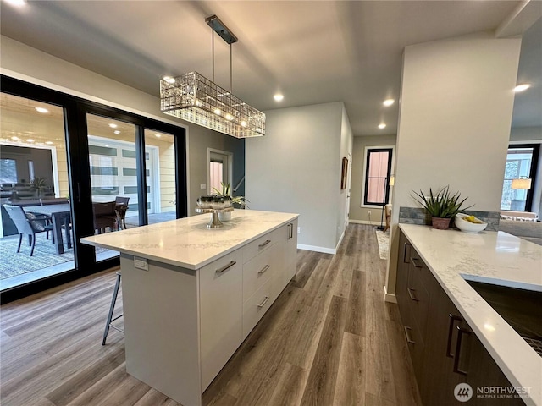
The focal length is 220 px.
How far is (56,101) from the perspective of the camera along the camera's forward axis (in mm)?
2531

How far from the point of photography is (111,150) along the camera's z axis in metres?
3.18

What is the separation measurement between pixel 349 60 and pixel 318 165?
1750mm

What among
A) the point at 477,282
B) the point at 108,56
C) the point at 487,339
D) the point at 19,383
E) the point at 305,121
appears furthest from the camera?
the point at 305,121

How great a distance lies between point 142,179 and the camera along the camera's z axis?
3.56 m

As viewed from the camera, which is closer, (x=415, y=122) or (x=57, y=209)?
(x=415, y=122)

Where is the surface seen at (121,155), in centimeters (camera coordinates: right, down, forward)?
(-224, -72, 331)

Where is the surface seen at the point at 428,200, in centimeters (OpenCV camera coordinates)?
(159, -3, 223)

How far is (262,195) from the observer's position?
14.7 ft

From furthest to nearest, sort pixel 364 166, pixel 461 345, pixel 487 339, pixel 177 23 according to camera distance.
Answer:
pixel 364 166, pixel 177 23, pixel 461 345, pixel 487 339

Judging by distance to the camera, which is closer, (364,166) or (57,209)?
(57,209)

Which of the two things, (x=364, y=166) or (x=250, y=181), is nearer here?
(x=250, y=181)

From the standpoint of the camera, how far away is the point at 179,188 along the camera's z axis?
4.29 metres

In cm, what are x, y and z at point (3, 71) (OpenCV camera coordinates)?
(-258, -127, 213)

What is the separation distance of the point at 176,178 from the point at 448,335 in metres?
4.33

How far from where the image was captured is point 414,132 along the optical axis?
2.22 meters

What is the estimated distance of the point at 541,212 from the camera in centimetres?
489

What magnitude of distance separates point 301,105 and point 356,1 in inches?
92.2

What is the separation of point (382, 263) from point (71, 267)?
440cm

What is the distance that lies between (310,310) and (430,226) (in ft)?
4.87

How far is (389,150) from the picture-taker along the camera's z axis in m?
6.47

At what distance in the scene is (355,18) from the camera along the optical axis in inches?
71.6

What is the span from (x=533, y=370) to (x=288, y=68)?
2.98 m
